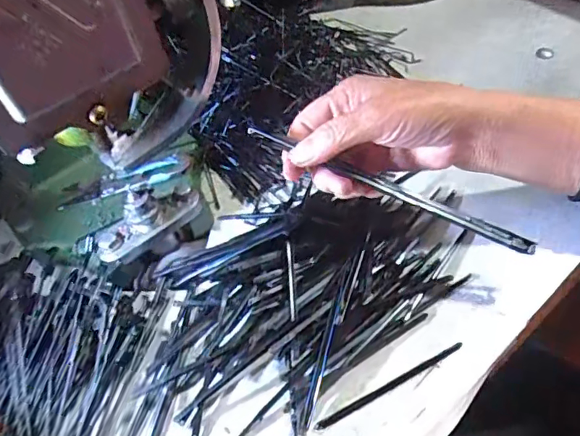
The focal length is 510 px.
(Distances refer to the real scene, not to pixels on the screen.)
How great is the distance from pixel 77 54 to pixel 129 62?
2.5 centimetres

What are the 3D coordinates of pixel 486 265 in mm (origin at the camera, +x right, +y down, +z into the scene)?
(135, 33, 341)

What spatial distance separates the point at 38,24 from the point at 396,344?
0.252 meters

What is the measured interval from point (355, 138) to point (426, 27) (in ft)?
0.995

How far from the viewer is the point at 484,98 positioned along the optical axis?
30.2 centimetres

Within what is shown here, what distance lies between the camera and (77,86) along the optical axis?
0.818ft

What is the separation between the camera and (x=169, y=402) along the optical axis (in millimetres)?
318

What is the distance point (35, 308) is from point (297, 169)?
19.3 centimetres

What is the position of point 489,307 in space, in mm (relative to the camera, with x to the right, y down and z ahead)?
(129, 58, 322)

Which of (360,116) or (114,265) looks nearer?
(360,116)

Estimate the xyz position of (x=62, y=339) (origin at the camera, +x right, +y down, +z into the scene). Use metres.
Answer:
(-0.140, 0.075, 0.332)

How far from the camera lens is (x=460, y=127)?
29.7 cm

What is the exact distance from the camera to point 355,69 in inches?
19.01

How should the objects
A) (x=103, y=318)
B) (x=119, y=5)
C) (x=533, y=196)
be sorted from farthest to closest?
(x=533, y=196) → (x=103, y=318) → (x=119, y=5)

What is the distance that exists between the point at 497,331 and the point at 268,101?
256 millimetres

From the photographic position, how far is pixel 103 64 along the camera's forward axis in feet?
0.821

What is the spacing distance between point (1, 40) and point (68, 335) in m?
0.185

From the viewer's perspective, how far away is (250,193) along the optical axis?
1.352ft

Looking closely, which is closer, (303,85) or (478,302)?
(478,302)

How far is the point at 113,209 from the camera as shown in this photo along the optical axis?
392 mm

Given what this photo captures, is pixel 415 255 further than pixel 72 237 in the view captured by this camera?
No

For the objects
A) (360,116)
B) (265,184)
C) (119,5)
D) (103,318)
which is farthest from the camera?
(265,184)

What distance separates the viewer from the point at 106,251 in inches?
13.95
